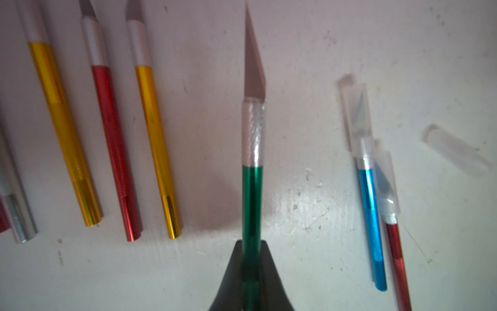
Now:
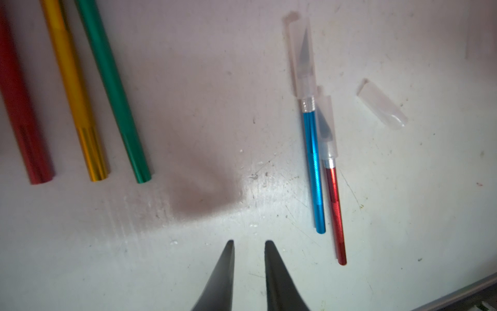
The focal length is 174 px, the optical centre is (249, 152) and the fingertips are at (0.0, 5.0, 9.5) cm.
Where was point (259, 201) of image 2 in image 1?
[313, 254]
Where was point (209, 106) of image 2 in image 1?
[266, 167]
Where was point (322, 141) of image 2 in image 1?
[382, 197]
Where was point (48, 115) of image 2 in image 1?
[140, 185]
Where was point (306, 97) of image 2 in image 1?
[362, 156]
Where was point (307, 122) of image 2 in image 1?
[364, 178]
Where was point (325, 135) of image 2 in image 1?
[384, 191]
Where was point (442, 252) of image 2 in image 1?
out of view
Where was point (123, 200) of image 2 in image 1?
[191, 250]
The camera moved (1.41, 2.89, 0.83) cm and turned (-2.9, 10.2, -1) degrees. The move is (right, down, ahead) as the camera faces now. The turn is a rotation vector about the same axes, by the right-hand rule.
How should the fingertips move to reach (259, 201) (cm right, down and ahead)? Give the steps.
Match in image 1: (313, 254)
Lens distortion: small, but non-square pixels can throw off triangulation
Depth ≈ 12.5 cm
Right of the camera ≈ 0.8 cm
Down from the camera ≈ 3.3 cm
Offset = (right, down, depth) - fingertips = (0.8, 3.3, 12.5) - (0.0, 5.0, 9.5) = (0.8, -1.7, 3.0) cm
Would the fingertips close on that exact spot? no
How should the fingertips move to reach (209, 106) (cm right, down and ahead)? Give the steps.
Match in image 1: (266, 167)
Lens distortion: small
Without the rotation = (266, 167) rotated by (2.9, -10.2, 1) degrees = (235, 158)
Parallax in y = 158 - 106 = 52 px
Pixels from centre = 158 - 152 = 6 px
Depth = (focal length × move down - pixels from centre × move ahead) / parallax = (174 × 2.89 - 6 × 0.83) / 52 = (502.86 - 4.98) / 52 = 497.88 / 52 = 9.6 cm
Right of the camera = (x - centre x) × depth / focal length = (209 - 249) × 9.6 / 174 = -2.2 cm
Down from the camera = (y - centre y) × depth / focal length = (106 - 152) × 9.6 / 174 = -2.5 cm
Offset = (right, down, depth) - fingertips = (-2.2, -2.5, 9.6) - (0.0, 5.0, 9.5) = (-2.2, -7.5, 0.1) cm
Would the fingertips close on that exact spot? no
